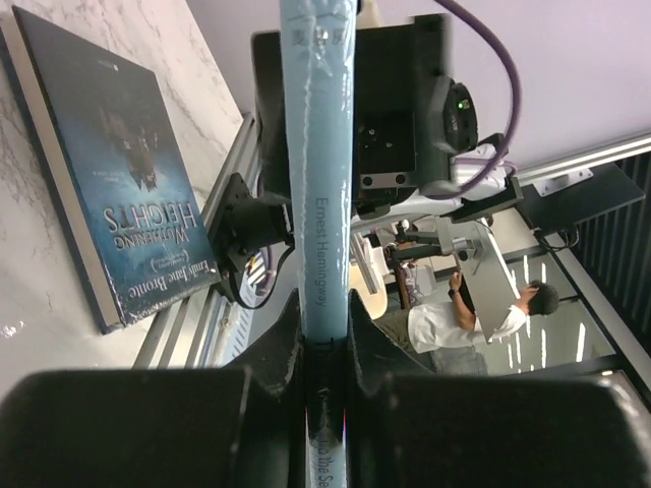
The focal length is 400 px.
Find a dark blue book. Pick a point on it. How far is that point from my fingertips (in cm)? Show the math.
Where the fingertips would meet: pixel (326, 295), depth ≈ 14.9 cm
Dark blue book: pixel (96, 117), depth ≈ 29.2 cm
Forward = object depth - fingertip depth = 29.2 - 14.9 = 14.3 cm
Right of the fingertips ≈ -17.2 cm
Down from the fingertips ≈ -11.3 cm
Distance = √(forward² + right² + down²) = √(14.3² + (-17.2)² + (-11.3)²) = 25.1 cm
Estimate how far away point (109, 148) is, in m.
0.296
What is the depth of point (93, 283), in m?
0.266
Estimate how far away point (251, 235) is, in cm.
47.6
